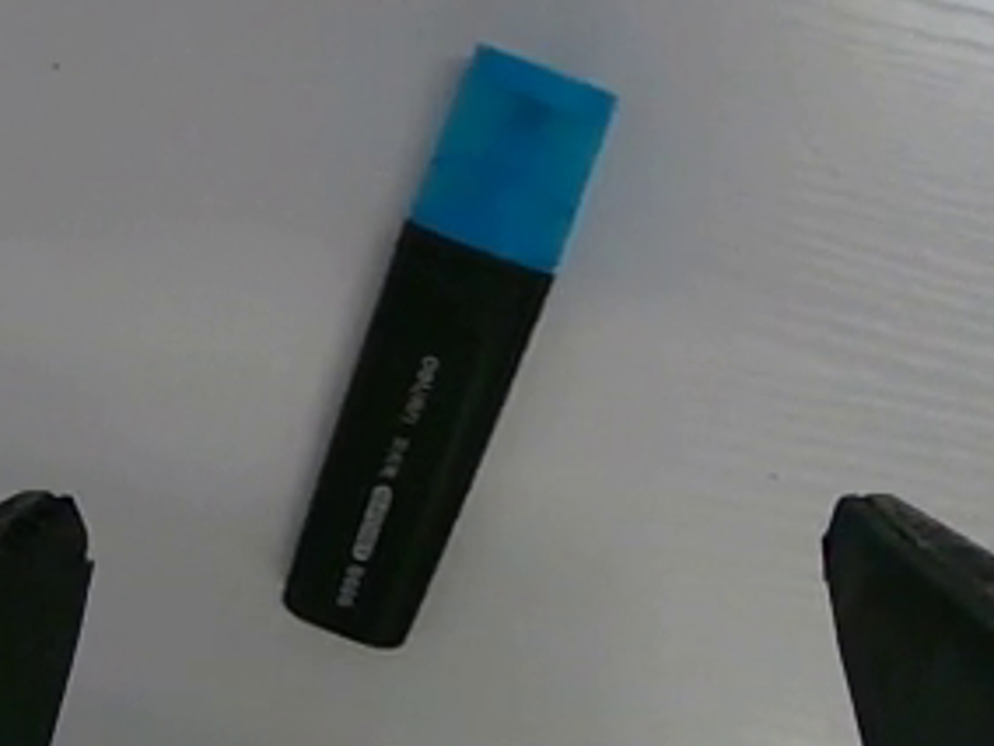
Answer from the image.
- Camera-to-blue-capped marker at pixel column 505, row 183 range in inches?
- It's roughly 9 inches from the lens.
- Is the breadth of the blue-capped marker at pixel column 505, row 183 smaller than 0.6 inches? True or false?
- false
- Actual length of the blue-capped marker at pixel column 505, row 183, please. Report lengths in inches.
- It's 4 inches long.
